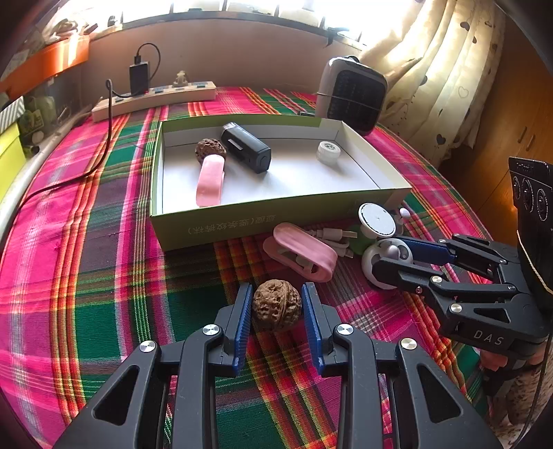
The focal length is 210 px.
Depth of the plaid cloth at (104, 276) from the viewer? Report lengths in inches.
4.3

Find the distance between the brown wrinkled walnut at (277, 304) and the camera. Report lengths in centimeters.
10.2

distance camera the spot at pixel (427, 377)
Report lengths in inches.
1.8

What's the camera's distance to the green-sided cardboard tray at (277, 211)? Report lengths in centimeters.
14.0

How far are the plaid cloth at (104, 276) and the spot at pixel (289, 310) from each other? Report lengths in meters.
0.125

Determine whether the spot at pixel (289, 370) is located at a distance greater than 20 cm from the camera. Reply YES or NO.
NO

